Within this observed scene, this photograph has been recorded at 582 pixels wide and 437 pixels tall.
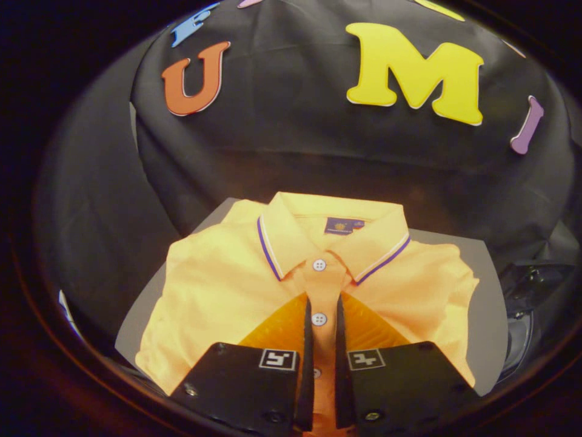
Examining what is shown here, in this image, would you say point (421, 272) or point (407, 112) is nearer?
point (421, 272)

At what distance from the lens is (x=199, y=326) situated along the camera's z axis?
0.13m

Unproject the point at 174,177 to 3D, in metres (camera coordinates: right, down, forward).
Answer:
(-0.504, -0.194, 0.704)

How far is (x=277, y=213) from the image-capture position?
0.20m

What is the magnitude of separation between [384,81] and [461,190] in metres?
0.46

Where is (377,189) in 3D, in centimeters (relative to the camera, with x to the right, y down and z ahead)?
(25.9, -10.2, 54.2)

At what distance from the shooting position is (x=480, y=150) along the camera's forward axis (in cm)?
32.6

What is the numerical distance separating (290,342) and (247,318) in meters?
0.06

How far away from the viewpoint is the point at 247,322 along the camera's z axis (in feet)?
0.42

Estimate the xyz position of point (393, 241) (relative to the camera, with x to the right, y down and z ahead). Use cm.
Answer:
(9.4, 2.5, 16.2)

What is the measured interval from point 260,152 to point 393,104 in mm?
398

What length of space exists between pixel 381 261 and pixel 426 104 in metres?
0.47

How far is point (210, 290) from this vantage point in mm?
153

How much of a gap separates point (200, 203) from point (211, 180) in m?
0.15

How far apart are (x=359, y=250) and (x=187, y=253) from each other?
0.18 metres

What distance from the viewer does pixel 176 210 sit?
2.564ft

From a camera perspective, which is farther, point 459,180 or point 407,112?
point 459,180

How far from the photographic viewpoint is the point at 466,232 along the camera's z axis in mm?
552

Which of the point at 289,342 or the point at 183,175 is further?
the point at 183,175

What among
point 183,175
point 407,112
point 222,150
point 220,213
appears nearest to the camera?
point 220,213

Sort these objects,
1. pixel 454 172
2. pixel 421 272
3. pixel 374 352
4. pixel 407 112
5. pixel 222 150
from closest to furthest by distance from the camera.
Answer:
1. pixel 374 352
2. pixel 421 272
3. pixel 407 112
4. pixel 454 172
5. pixel 222 150

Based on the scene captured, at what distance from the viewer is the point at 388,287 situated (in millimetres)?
136

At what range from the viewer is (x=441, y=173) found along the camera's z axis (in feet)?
1.42
